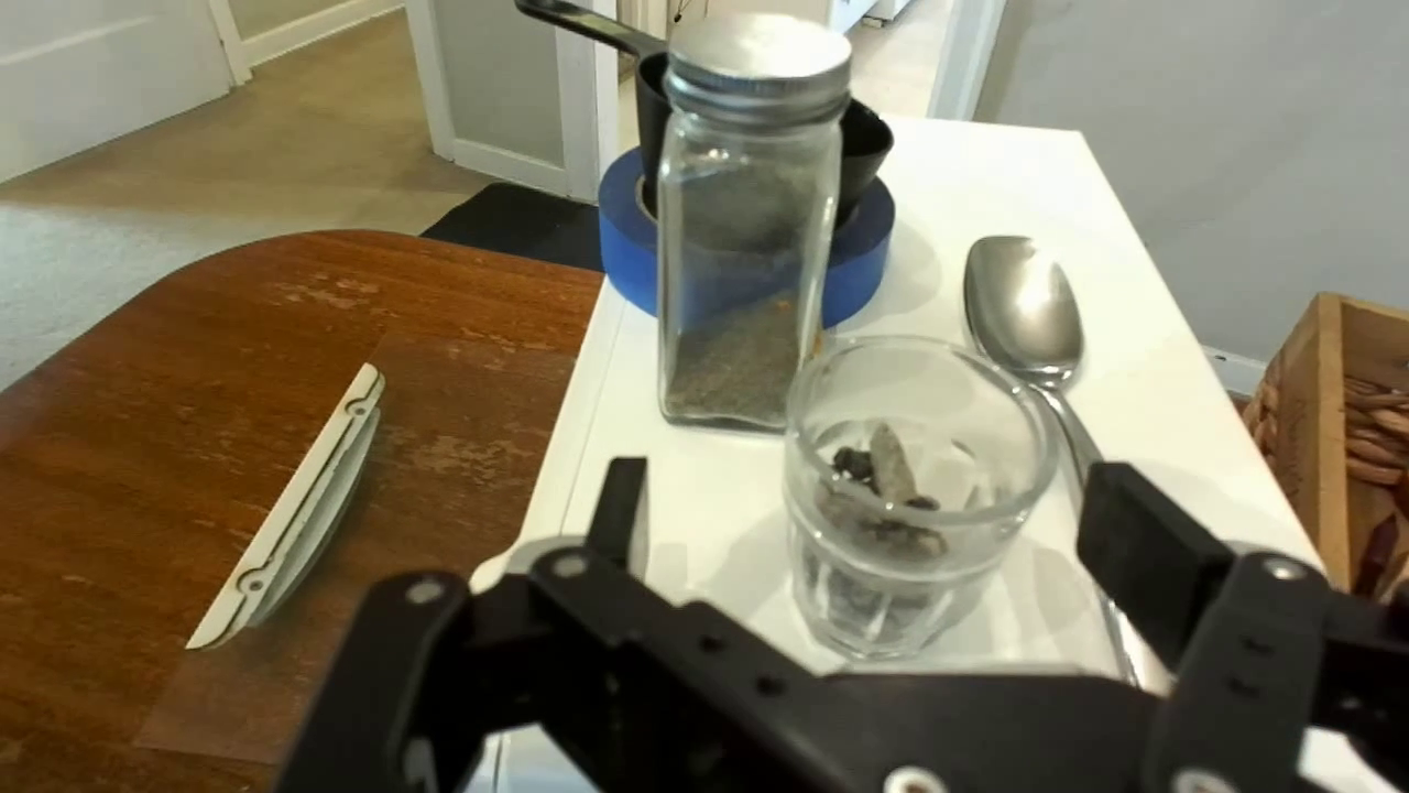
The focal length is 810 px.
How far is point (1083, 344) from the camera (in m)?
0.26
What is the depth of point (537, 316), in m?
0.60
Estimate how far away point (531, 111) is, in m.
2.21
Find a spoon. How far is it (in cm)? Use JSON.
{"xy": [1019, 301], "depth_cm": 26.4}
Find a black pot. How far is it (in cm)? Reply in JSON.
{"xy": [867, 139], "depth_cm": 26.8}
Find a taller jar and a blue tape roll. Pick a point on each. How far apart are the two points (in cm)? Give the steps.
Taller jar: at (761, 64), depth: about 17.5 cm
Blue tape roll: at (629, 227), depth: about 27.7 cm
Difference in the image plane: about 4.1 cm
Depth difference = 27.7 - 17.5 = 10.2 cm
Straight-line distance = sqrt(difference in the image plane^2 + depth difference^2) = sqrt(4.1^2 + 10.2^2) = 11.0 cm
